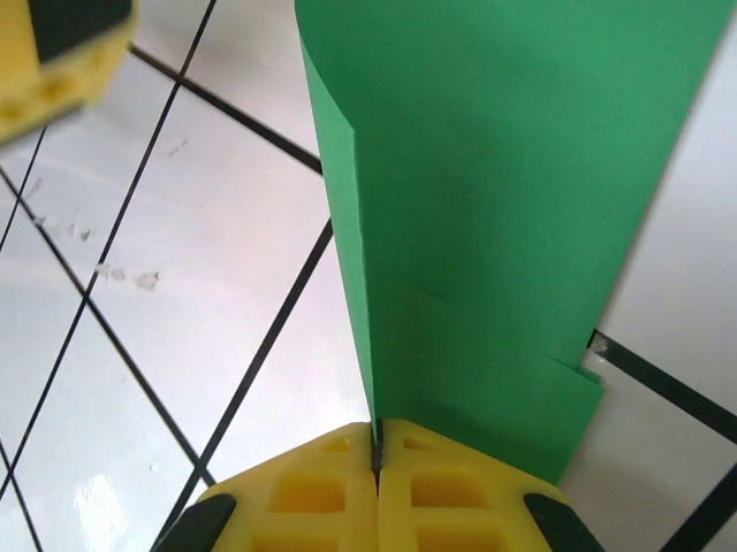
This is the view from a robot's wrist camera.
pixel (301, 239) → pixel (584, 198) length (millimeters) ... 75
depth at pixel (320, 340) (millimeters) ... 123
pixel (73, 314) vs pixel (227, 487) depth delta (millimeters) ... 133
range to pixel (282, 458) (millimeters) ... 75
3D dist pixel (320, 340) to pixel (227, 487) (millimeters) ... 59
pixel (477, 361) depth (millimeters) ... 99
range to pixel (584, 198) (millimeters) ... 90
pixel (301, 239) depth (millimeters) ... 131
